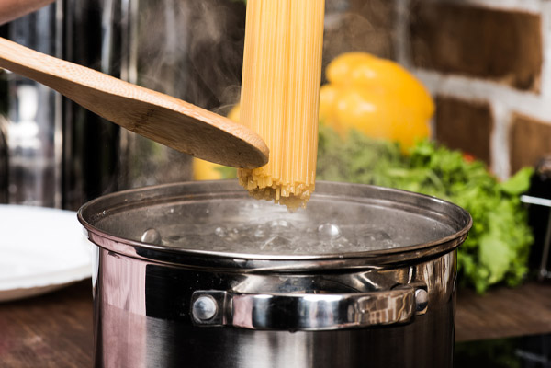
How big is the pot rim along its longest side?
Around 19.6 centimeters, longest side.
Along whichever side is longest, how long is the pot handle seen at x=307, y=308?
12.0 centimeters, roughly.
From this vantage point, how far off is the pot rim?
Maybe 56.1 centimeters.
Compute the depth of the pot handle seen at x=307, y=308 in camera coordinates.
Estimated at 57.7 centimeters.
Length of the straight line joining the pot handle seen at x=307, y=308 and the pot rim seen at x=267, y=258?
Approximately 3.7 centimeters.
